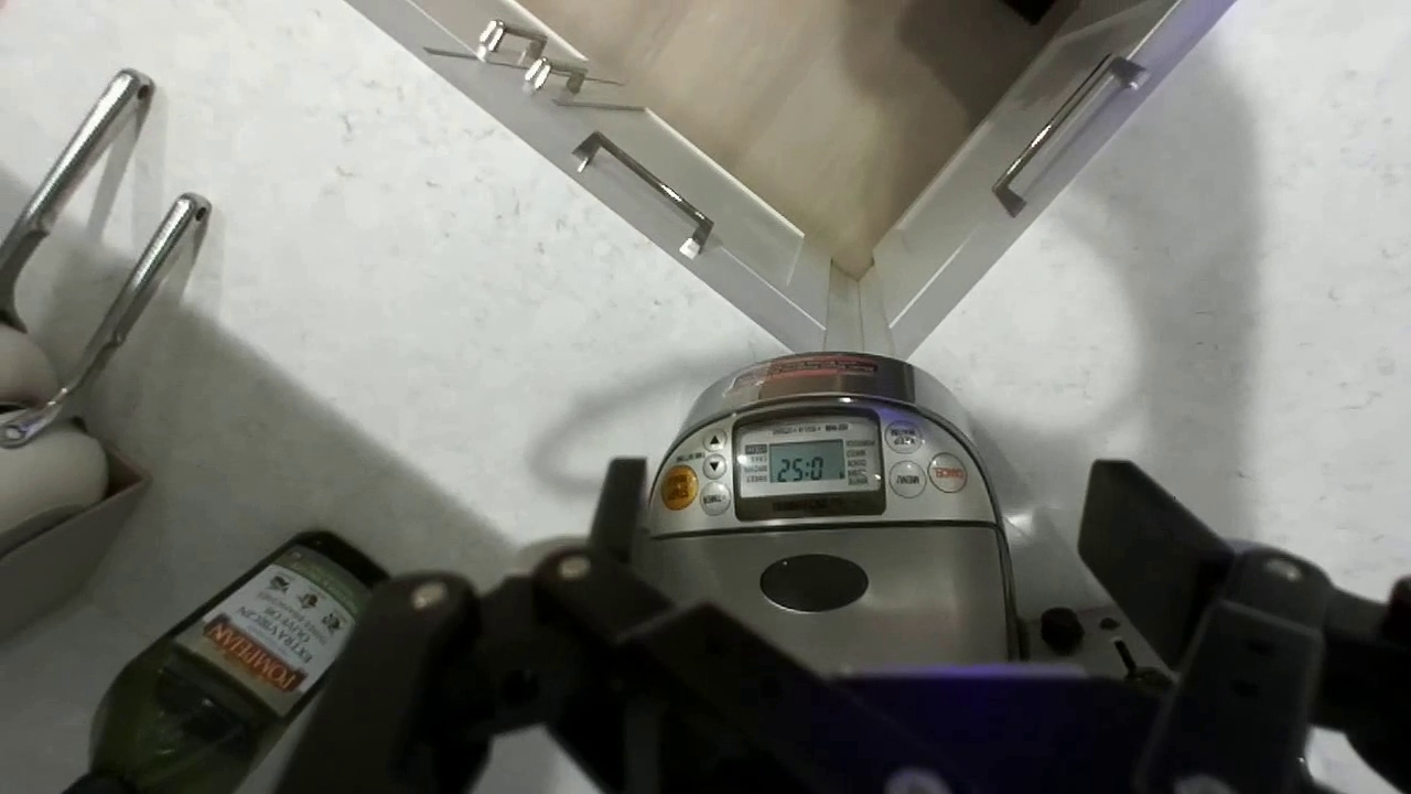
- the dark oval inset seen at (810, 582) overall length: 5.9cm.
- the dark oval inset seen at (810, 582) measured width: 3.2cm.
- range the dark oval inset seen at (810, 582) to the display seen at (810, 459): 6.9cm.
